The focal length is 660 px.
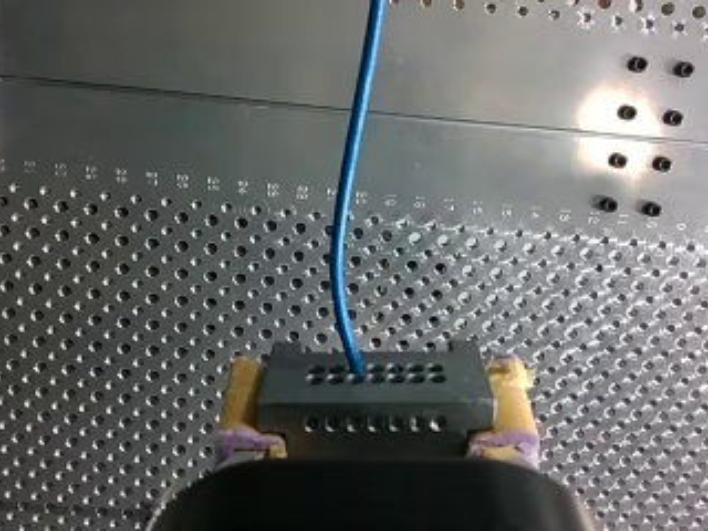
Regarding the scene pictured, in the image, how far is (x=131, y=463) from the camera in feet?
1.717

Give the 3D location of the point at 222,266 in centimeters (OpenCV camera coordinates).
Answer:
(-9.4, 0.1, 47.9)

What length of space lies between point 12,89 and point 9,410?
0.780 feet

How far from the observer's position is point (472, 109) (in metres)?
0.445

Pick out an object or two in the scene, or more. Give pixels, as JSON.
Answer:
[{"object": "blue cable", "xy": [339, 226]}, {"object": "black connector", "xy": [375, 383]}]

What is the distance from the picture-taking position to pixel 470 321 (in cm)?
48.7

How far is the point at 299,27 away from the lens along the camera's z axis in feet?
1.417

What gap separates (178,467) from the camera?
1.718ft

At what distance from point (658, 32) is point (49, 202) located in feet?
1.378

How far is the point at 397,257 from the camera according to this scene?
47.5 centimetres

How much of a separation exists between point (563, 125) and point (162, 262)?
29.3cm

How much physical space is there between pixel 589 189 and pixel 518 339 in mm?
119

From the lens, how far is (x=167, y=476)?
0.526 m

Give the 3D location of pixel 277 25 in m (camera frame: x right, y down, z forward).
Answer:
(-0.049, -0.153, 0.432)

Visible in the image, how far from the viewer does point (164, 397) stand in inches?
19.98
